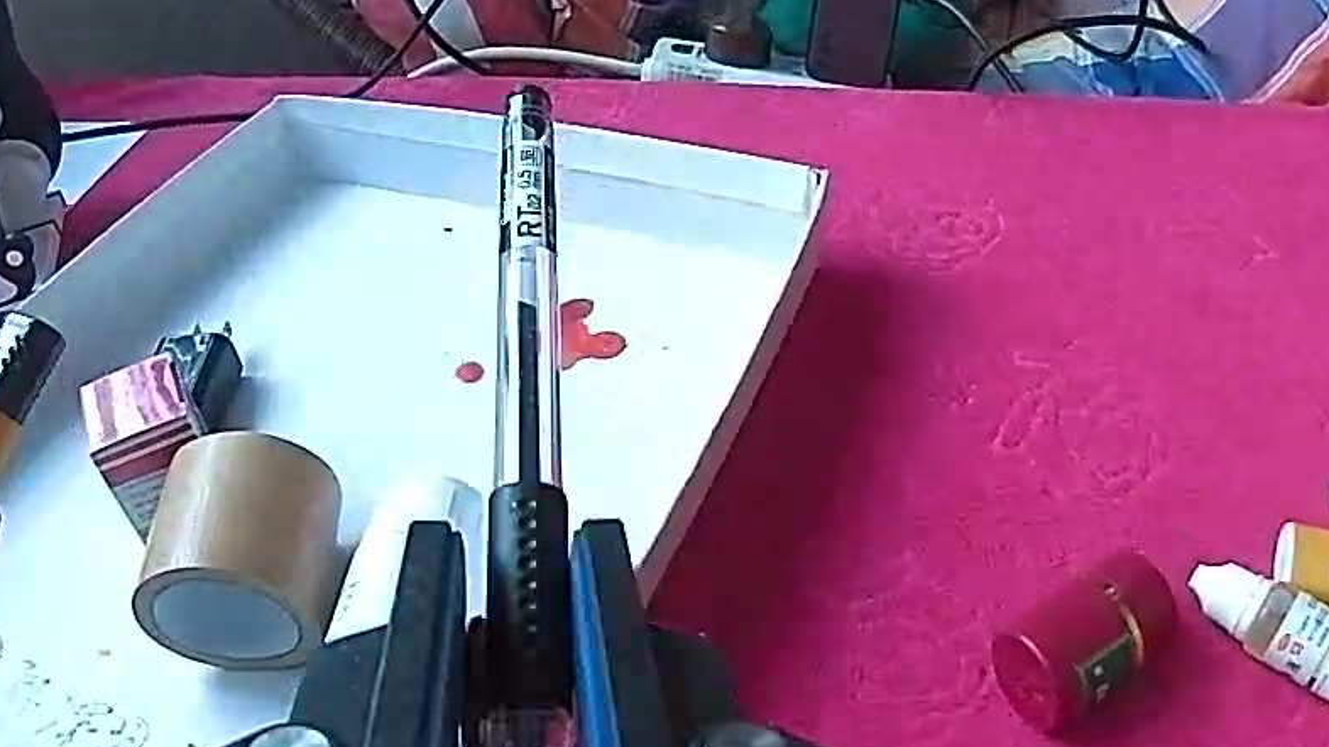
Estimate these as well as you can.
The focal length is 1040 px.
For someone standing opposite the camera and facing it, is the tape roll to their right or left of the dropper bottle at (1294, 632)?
Right
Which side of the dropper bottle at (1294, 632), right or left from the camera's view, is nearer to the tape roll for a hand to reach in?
Left
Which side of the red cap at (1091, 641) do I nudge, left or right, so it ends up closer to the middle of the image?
Right
